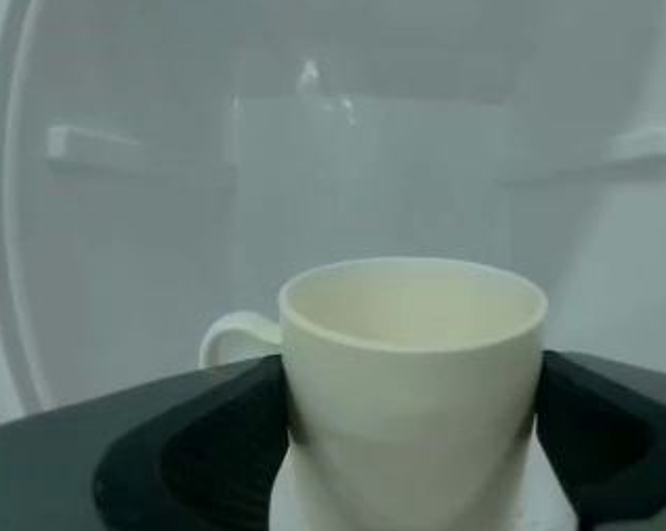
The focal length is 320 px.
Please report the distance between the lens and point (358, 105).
20 centimeters
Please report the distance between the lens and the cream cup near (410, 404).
7 centimeters
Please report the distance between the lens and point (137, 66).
20 centimeters
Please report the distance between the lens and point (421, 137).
20 centimeters
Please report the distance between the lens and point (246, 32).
19 centimeters
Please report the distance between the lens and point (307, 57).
19 centimeters
